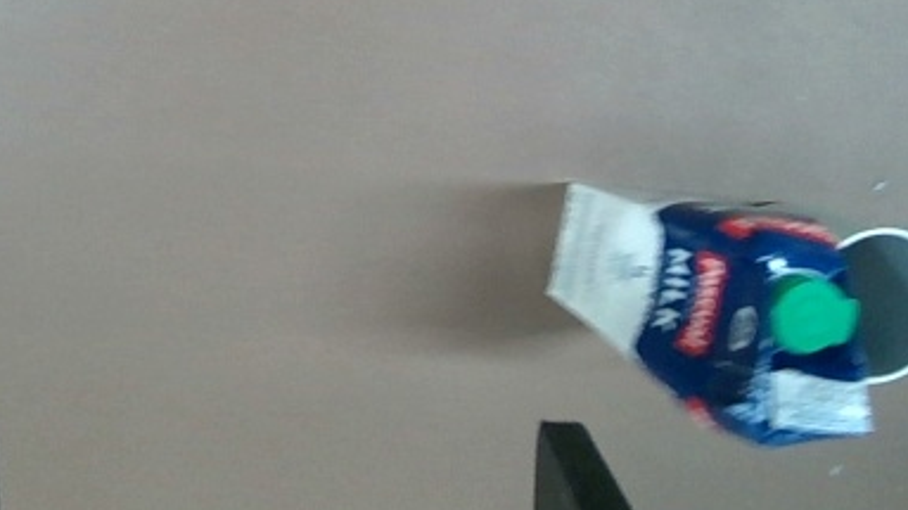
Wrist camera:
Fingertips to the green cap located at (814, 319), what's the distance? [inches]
11.5 in.
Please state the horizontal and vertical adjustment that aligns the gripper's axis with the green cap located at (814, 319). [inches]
8.2 in to the right / 1.3 in down.
